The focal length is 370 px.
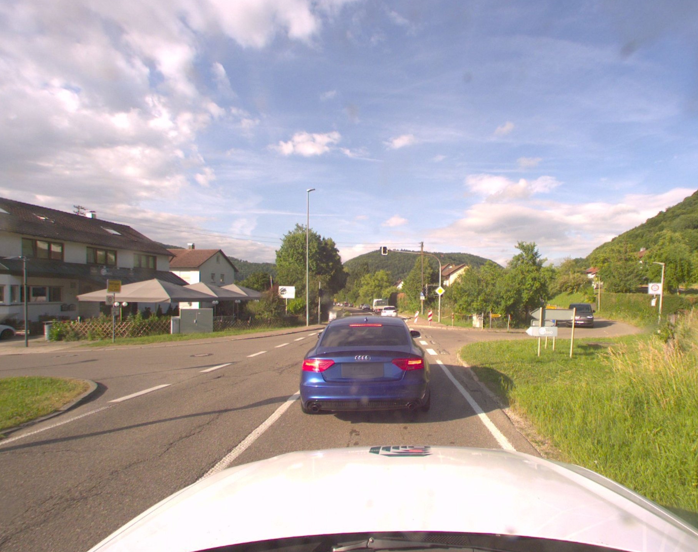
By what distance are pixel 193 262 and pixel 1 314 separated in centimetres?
2610

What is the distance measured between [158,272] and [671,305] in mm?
46358

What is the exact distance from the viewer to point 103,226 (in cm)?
4068

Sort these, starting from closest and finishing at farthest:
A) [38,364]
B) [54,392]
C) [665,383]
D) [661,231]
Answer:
[665,383], [54,392], [38,364], [661,231]

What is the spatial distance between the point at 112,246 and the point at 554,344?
119 feet

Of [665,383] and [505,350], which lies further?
[505,350]

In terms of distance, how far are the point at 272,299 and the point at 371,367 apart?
2591cm

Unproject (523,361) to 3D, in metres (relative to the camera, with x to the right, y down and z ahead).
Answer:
(4.65, 2.23, 9.24)

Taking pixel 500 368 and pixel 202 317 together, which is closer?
pixel 500 368

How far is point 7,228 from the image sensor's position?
28.9 meters

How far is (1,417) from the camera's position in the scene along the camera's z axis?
6158 mm

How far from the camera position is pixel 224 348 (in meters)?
16.6

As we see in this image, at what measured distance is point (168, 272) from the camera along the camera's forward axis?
43043mm

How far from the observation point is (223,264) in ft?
187

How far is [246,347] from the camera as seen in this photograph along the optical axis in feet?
54.0

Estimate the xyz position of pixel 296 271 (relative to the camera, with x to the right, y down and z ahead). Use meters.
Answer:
(-7.45, -0.43, 57.84)

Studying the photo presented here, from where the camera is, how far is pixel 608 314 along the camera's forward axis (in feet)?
120

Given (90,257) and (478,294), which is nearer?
(478,294)

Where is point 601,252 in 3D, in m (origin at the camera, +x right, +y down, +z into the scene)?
(43.84, -4.00, 60.08)

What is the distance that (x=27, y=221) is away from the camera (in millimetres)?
31751

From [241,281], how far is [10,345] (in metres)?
22.9

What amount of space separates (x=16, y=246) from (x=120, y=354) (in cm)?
1880

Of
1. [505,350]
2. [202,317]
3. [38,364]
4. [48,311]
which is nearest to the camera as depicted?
[505,350]
